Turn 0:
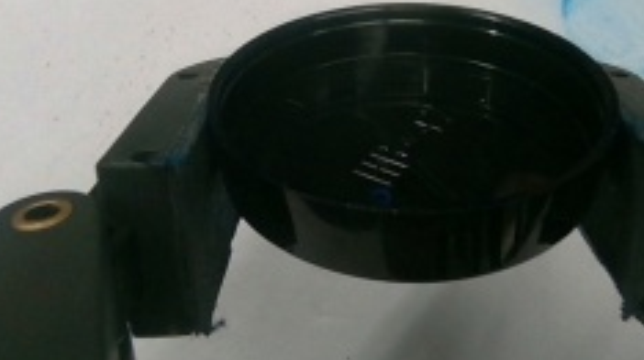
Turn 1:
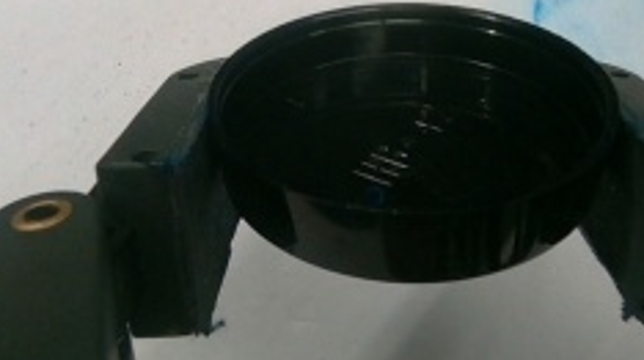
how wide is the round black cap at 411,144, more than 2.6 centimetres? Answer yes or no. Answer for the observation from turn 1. Yes
